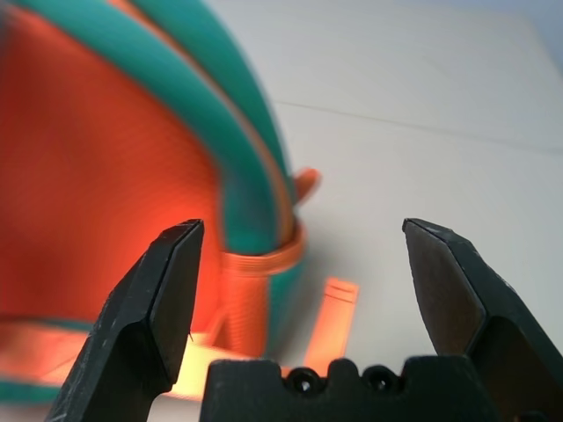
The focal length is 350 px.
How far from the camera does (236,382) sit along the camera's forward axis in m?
0.061

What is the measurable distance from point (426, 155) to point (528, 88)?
11.61 inches

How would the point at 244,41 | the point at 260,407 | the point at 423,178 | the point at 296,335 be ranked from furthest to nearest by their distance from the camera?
the point at 244,41, the point at 423,178, the point at 296,335, the point at 260,407

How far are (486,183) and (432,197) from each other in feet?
0.251

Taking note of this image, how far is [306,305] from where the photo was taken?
28.8cm

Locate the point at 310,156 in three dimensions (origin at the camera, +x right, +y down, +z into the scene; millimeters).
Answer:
(42, -63, 422)

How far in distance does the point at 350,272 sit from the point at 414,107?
317mm

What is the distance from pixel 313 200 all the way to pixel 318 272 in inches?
3.50

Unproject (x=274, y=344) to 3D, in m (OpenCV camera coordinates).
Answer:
(-0.001, 0.101, 0.263)

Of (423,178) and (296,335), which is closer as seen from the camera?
(296,335)

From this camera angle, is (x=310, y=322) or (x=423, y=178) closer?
(x=310, y=322)

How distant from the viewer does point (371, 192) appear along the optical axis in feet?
1.252

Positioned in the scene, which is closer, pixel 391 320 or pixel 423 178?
pixel 391 320

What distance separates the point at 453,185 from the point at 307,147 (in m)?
0.174

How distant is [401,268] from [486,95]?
39.4 cm

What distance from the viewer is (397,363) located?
257 millimetres

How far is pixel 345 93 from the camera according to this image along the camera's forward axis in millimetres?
535

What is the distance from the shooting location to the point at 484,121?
0.491 m

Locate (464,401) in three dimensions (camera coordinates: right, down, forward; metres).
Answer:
(0.031, 0.032, 0.058)

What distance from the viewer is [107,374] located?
6.9 cm

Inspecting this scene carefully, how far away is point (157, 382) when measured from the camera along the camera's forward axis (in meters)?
0.091

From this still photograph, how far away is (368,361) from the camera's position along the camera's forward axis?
0.259 m

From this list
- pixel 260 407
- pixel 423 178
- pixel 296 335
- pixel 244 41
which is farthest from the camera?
pixel 244 41
